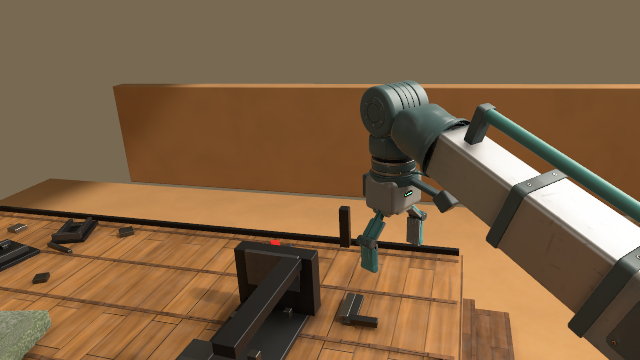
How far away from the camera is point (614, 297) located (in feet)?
1.337

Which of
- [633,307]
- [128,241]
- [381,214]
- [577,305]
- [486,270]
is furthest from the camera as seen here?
[486,270]

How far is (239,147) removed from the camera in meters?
4.049

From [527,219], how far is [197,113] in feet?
12.584

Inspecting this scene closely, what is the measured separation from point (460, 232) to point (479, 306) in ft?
2.771

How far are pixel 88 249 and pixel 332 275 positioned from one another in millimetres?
895

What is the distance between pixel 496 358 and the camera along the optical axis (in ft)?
6.633

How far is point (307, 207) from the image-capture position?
375.7cm

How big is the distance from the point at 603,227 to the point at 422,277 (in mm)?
1017

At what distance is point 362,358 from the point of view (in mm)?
1118

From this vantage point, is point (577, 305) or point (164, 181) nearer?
point (577, 305)

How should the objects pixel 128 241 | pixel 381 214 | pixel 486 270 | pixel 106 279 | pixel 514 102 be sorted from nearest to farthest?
pixel 381 214 → pixel 106 279 → pixel 128 241 → pixel 486 270 → pixel 514 102

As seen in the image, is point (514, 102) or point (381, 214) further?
point (514, 102)

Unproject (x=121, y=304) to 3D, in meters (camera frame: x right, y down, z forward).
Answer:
(-0.570, 0.357, 1.370)

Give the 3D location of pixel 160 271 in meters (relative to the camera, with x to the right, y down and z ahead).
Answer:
(-0.512, 0.294, 1.533)

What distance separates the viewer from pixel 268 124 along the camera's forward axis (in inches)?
153.45

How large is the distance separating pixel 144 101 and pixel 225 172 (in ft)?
3.069

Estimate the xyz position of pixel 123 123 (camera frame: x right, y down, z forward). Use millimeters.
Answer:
(-1771, -509, 4300)

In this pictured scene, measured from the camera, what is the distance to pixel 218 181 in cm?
422.8

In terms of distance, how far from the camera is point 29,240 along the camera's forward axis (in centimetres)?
178.9

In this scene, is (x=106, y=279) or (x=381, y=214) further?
(x=106, y=279)

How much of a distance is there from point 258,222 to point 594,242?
320.1 centimetres

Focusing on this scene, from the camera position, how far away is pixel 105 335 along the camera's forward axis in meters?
1.241
